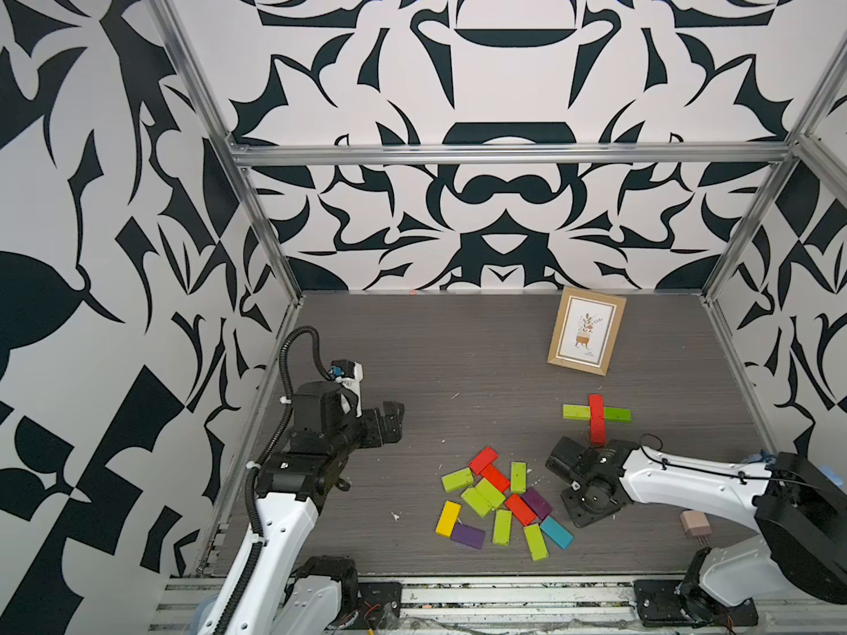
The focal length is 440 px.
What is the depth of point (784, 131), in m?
0.923
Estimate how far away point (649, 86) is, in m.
0.855
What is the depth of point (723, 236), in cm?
113.7
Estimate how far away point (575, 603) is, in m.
0.771
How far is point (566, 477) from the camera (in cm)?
70.6
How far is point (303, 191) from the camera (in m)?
1.026
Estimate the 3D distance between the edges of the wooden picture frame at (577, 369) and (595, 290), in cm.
19.3
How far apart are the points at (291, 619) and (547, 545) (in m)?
0.445
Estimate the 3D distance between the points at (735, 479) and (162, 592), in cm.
93.6
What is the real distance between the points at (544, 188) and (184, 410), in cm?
88.2
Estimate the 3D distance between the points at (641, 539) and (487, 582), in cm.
30.1
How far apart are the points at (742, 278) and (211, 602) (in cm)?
133.8
